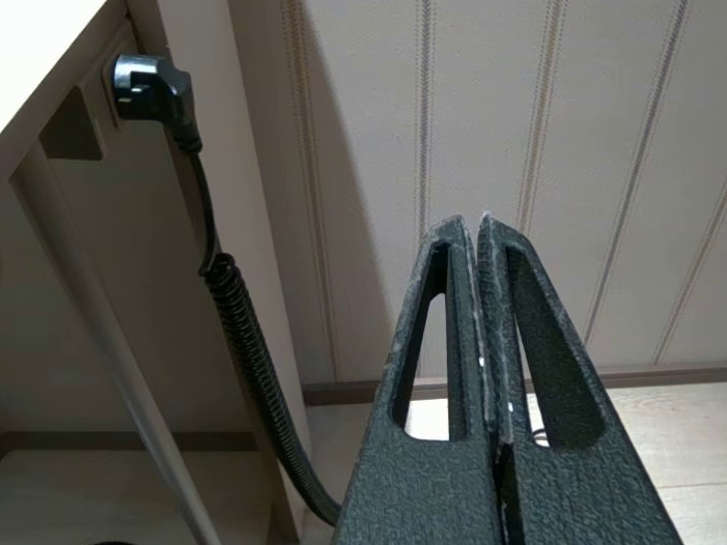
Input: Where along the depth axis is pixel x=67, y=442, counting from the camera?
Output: 111.1 centimeters
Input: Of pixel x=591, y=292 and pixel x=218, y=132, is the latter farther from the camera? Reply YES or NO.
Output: NO
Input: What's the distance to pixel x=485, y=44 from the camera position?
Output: 63.6 centimeters
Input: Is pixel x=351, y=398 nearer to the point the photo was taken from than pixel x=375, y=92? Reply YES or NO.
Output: NO
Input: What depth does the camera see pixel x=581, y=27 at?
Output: 62.1 centimeters
